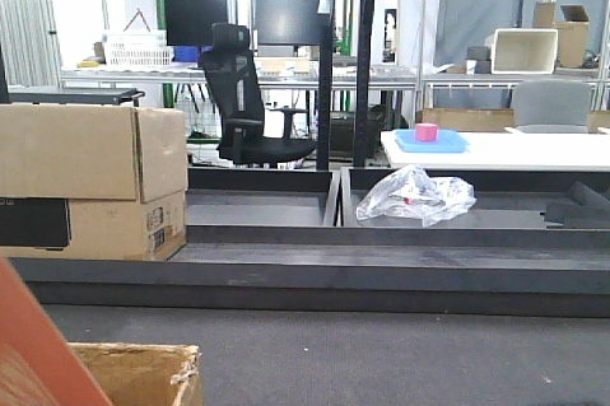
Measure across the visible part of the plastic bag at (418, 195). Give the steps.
Real size ≈ 26.9 cm
Opposite edges: (371, 190), (474, 202)
Size in pixels = √((474 - 371)² + (202 - 190)²) = 104 px
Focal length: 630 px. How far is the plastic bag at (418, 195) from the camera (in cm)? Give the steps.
Distance = focal length × real size / size in pixels = 630 × 26.9 / 104 = 163.0 cm
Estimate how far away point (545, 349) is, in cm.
84.9
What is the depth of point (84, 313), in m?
0.940
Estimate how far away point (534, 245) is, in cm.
116.0
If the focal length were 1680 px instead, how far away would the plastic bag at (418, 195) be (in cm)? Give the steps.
Distance = focal length × real size / size in pixels = 1680 × 26.9 / 104 = 434.5 cm
